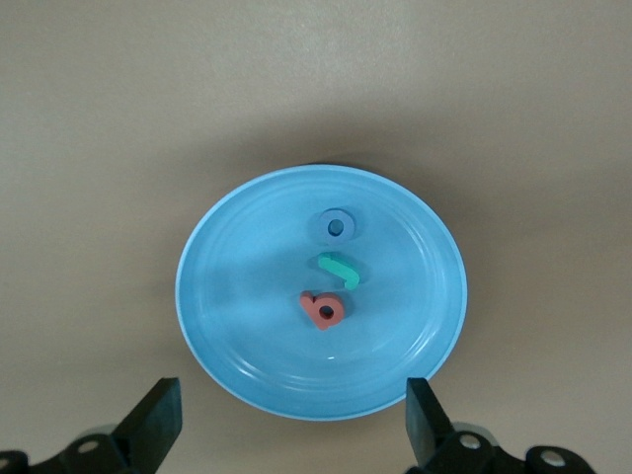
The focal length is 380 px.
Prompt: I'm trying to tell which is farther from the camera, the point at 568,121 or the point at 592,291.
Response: The point at 592,291, I'd say.

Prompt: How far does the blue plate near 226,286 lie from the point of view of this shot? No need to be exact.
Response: Looks like 27 cm.

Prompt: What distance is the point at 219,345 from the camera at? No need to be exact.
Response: Roughly 28 cm.

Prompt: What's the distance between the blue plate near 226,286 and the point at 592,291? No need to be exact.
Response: Straight line: 27 cm.

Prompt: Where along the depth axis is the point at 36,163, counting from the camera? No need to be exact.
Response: Estimated at 25 cm.

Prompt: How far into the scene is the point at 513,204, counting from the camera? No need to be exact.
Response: Approximately 26 cm.

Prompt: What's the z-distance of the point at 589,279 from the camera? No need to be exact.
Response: Roughly 28 cm.

